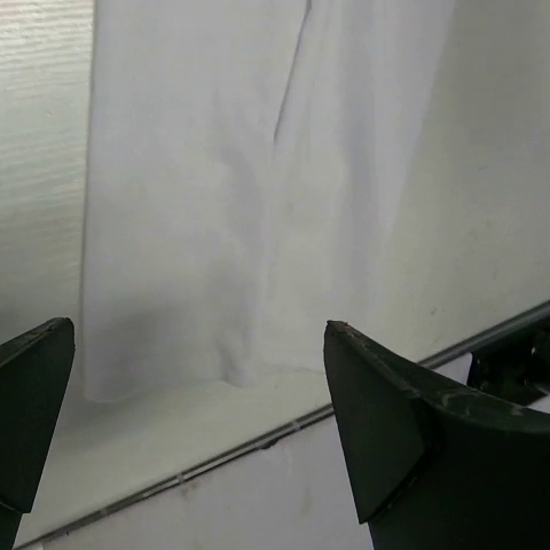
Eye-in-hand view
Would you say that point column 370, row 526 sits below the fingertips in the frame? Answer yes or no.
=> yes
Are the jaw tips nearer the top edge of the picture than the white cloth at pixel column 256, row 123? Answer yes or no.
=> no
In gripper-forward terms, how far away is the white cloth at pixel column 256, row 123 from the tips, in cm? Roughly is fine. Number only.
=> 15
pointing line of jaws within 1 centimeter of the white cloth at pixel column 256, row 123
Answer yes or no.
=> no
